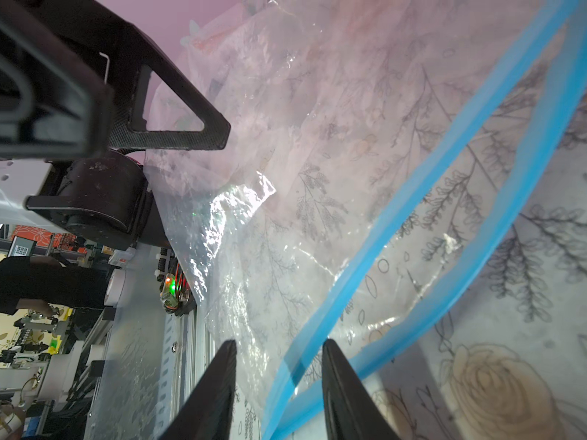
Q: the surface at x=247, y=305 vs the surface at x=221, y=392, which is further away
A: the surface at x=247, y=305
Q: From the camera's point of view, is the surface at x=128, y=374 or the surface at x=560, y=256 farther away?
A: the surface at x=128, y=374
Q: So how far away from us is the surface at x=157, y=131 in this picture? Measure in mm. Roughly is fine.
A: approx. 141 millimeters
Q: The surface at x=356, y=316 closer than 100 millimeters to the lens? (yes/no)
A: no
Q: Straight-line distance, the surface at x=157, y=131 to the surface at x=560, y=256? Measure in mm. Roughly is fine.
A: approx. 185 millimeters
